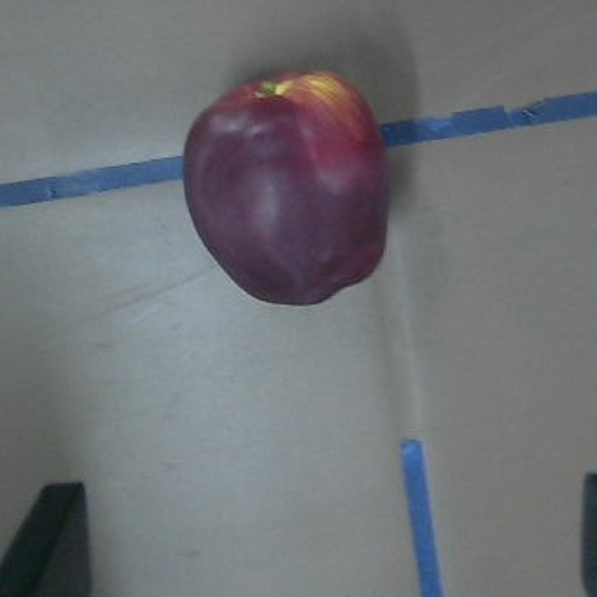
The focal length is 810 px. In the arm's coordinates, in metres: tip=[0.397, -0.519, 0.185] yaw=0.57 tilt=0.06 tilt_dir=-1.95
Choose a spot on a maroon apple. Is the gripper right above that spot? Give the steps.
Maroon apple: at (287, 184)
Where the gripper would land: (322, 307)
Error right in the picture ~ -0.011 m
Error up in the picture ~ 0.048 m
Picture right, in the arm's axes = (cos(yaw), sin(yaw)) = (cos(0.57), sin(0.57)) = (0.842, 0.540)
Picture up, in the arm's axes = (-sin(yaw), cos(yaw)) = (-0.540, 0.842)
Move = error right * picture right + error up * picture up = -0.011 * (0.842, 0.540) + 0.048 * (-0.540, 0.842) = (-0.035, 0.034) m
Target = tip + move = (0.397, -0.519) + (-0.035, 0.034) = (0.362, -0.485) m
Distance to move = sqrt((-0.035)**2 + 0.034**2) = 0.049 m
Lined up (within 0.02 m)? 0.049 >= 0.02, so no
